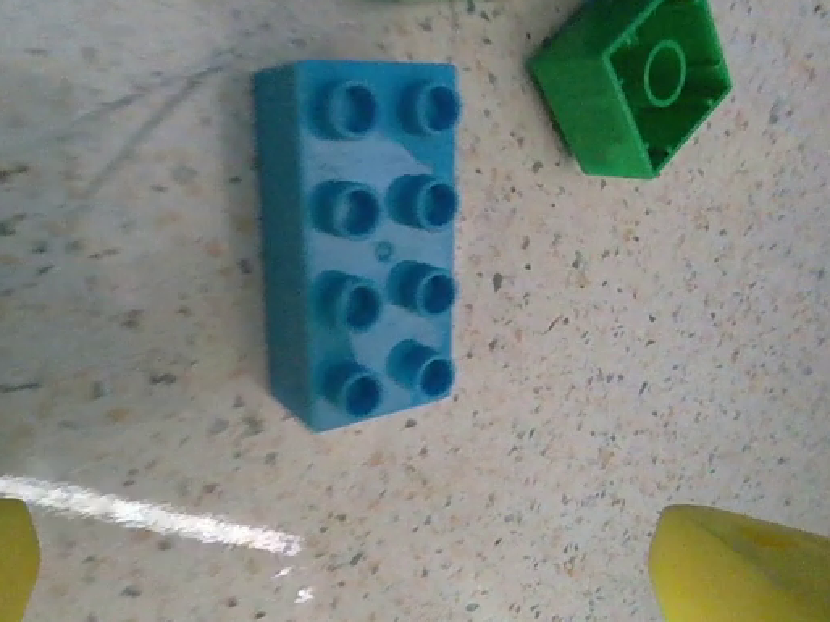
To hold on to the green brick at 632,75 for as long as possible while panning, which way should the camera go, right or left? Right
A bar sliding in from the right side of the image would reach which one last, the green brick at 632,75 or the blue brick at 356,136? The blue brick
